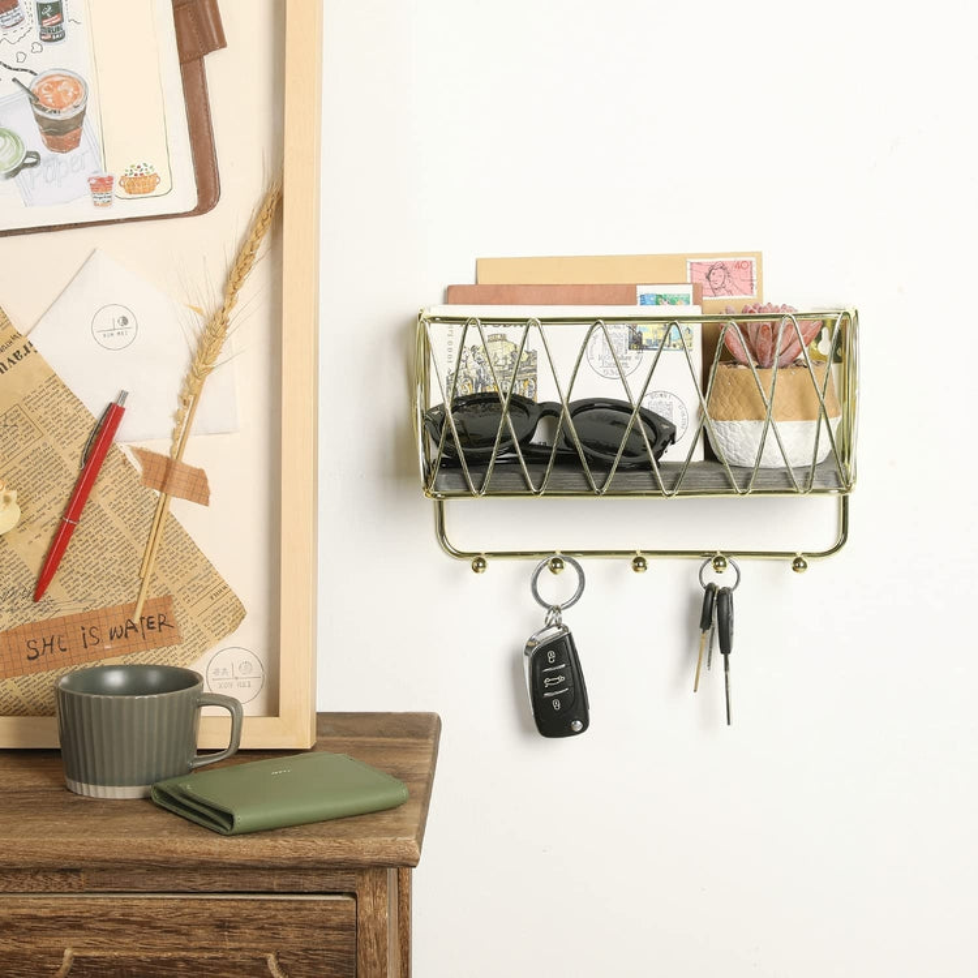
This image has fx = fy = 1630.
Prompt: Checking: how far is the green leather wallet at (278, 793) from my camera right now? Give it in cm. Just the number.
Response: 87.6

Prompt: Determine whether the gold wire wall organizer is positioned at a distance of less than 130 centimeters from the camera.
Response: yes

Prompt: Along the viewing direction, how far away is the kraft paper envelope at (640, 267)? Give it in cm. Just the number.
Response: 102.5

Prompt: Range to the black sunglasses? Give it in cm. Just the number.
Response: 96.9

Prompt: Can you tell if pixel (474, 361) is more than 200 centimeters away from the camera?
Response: no

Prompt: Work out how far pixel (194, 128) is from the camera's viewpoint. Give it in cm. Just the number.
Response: 98.2

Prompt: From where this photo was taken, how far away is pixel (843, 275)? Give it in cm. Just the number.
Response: 102.7

